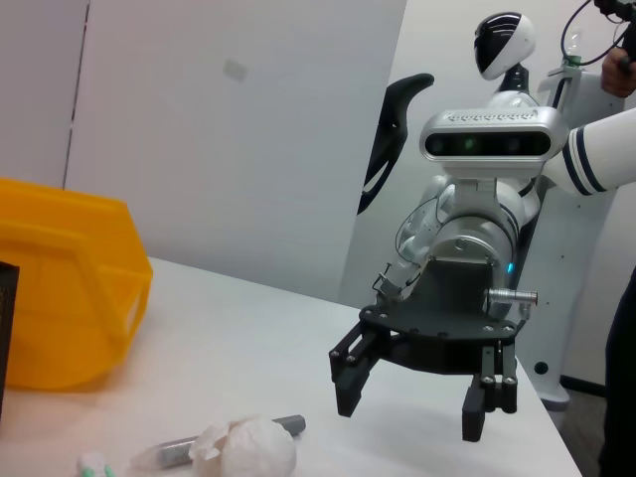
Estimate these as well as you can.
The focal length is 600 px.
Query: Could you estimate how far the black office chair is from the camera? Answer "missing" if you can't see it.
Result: missing
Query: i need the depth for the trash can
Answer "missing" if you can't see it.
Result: Roughly 40.7 centimetres.
